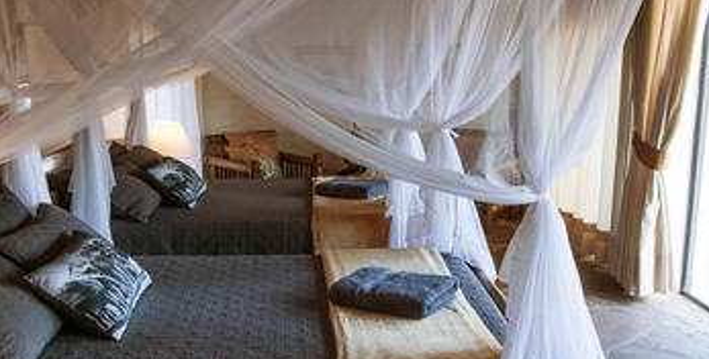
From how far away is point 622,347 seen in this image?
13.2 ft

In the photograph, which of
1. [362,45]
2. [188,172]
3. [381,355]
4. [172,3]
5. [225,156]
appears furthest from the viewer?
[225,156]

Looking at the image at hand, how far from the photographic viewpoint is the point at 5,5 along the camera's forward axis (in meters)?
2.18

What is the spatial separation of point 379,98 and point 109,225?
1.79 metres

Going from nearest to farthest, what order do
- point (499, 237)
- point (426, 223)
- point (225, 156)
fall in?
1. point (426, 223)
2. point (499, 237)
3. point (225, 156)

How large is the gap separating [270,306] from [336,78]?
90 centimetres

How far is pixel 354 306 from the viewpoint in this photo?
2.72m

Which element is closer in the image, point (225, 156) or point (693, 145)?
point (693, 145)

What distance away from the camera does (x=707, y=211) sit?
4.89m

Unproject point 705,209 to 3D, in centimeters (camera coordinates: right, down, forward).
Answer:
(218, 19, 488)

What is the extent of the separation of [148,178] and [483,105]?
2.44m

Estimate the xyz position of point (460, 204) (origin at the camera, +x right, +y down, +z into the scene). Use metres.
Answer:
(0.52, 0.13, 3.85)

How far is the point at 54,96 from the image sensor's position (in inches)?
81.1

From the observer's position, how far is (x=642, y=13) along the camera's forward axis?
499 centimetres

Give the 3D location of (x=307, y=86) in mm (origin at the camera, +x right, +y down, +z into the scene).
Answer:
(-132, -252, 2081)

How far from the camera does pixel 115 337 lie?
244cm

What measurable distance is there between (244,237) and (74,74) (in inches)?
80.7

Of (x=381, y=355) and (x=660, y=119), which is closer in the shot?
(x=381, y=355)

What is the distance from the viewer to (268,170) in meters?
6.71

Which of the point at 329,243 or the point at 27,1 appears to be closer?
the point at 27,1

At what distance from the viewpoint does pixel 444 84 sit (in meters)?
2.99

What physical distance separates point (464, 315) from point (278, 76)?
1155 mm

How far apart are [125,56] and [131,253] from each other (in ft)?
7.23
